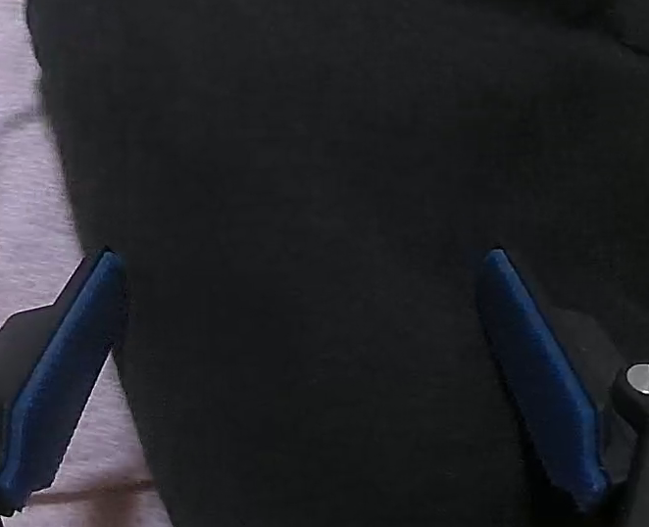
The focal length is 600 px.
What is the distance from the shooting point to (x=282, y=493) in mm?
119

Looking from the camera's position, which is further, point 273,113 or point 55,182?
point 55,182

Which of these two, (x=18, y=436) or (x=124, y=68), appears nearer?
(x=18, y=436)

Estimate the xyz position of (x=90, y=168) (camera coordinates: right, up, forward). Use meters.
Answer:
(-0.064, 0.024, 0.156)

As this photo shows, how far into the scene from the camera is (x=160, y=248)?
0.142 meters

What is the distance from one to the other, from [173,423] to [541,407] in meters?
0.081

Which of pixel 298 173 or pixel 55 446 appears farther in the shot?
pixel 298 173

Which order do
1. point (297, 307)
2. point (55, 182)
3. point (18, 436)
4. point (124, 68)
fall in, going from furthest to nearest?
point (55, 182)
point (124, 68)
point (297, 307)
point (18, 436)

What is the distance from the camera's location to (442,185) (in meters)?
0.144

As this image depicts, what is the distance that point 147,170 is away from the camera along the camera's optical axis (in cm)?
14.7

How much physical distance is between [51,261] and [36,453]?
4.22 inches

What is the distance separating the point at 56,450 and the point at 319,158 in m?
0.091

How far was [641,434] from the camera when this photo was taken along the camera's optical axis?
7.2 centimetres

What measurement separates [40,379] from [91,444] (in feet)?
0.255

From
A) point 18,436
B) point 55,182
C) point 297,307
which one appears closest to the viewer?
point 18,436

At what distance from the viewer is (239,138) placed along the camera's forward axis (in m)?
0.144

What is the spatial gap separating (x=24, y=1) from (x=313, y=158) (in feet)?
0.516

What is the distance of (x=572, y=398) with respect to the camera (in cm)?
8.3

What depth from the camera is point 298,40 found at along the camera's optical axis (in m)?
0.156

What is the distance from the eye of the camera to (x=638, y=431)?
7.3 centimetres

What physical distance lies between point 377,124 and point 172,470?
3.88 inches

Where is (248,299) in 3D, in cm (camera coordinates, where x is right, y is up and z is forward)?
(-1.6, -0.8, 13.2)

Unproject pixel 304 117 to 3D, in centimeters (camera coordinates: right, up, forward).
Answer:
(-0.5, 3.6, 14.7)
